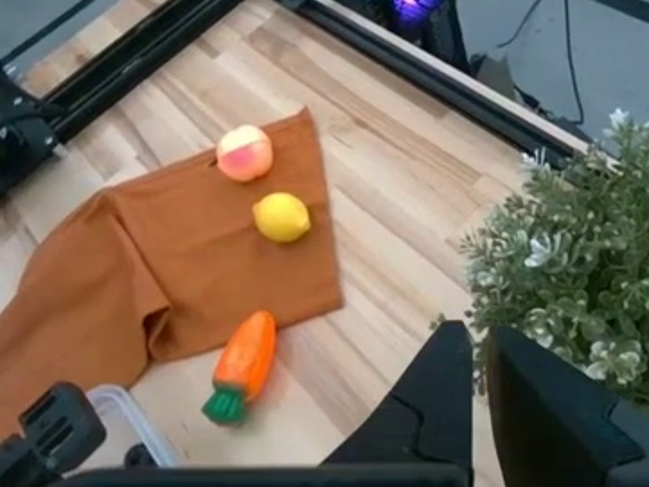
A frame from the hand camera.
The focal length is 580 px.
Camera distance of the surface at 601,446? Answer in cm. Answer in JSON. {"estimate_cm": 5.9}
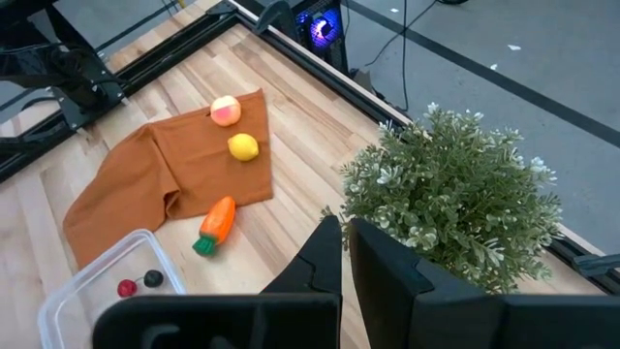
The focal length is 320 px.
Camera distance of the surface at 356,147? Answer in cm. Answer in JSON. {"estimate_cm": 50.5}
